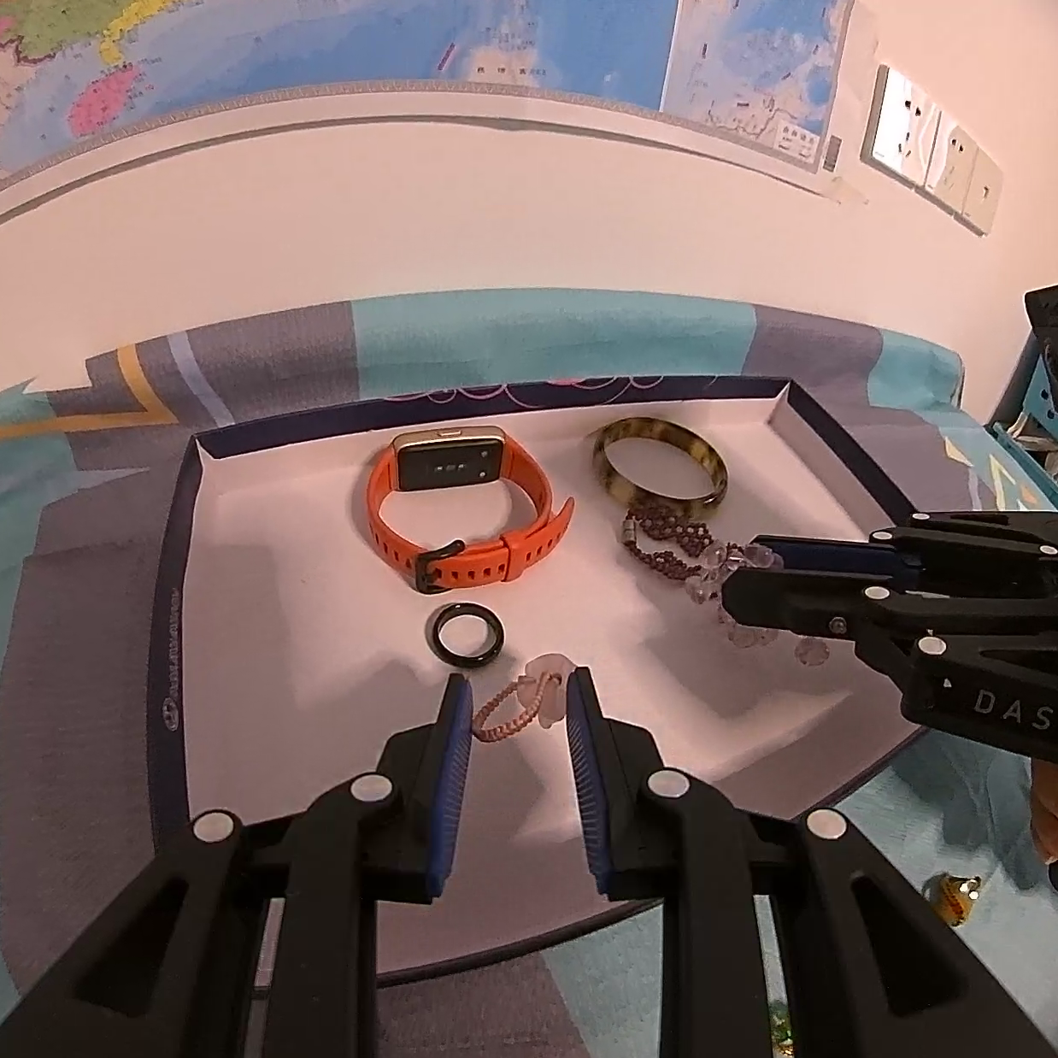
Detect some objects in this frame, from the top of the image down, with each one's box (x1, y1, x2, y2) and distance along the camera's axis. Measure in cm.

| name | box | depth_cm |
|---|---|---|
| tortoiseshell bangle | [593, 417, 728, 520] | 20.9 |
| orange smartwatch | [367, 426, 573, 594] | 19.3 |

